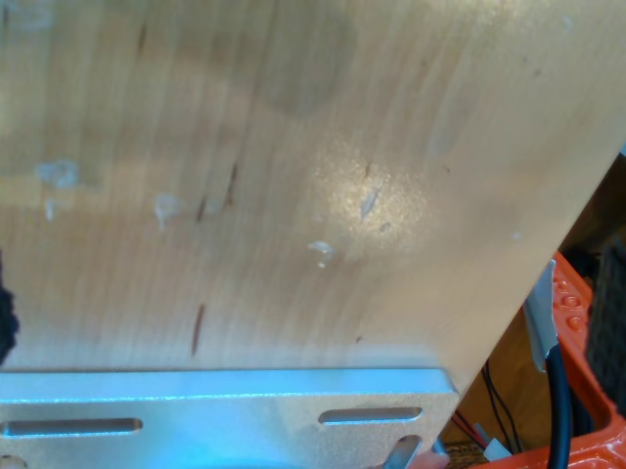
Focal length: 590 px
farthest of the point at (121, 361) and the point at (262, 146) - The point at (121, 361).
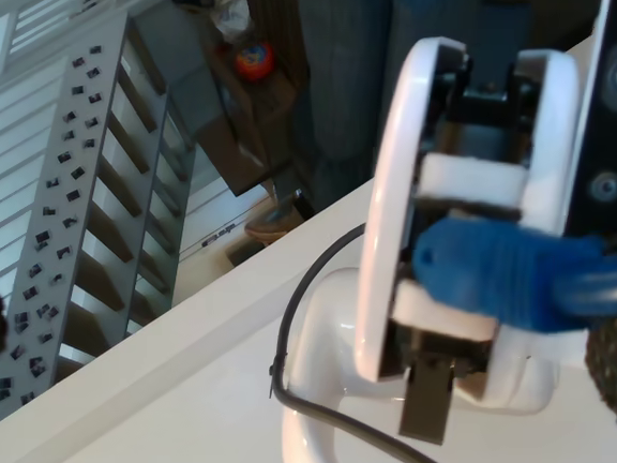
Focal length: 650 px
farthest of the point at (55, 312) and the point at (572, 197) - The point at (55, 312).
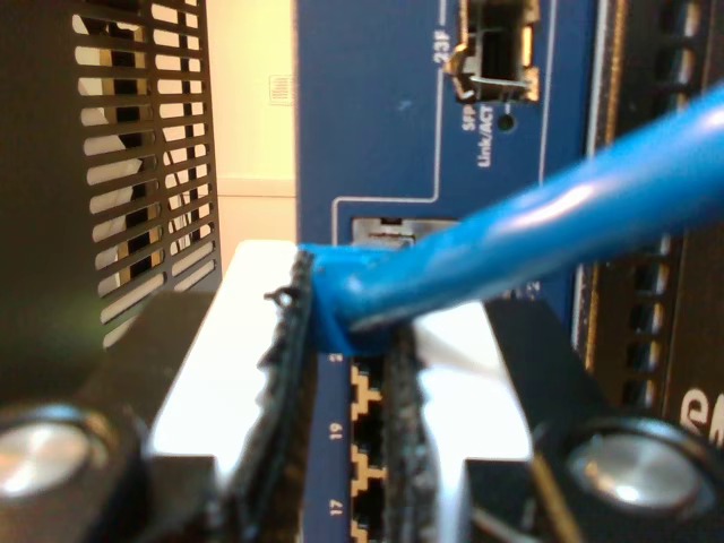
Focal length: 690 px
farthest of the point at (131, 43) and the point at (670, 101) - The point at (131, 43).
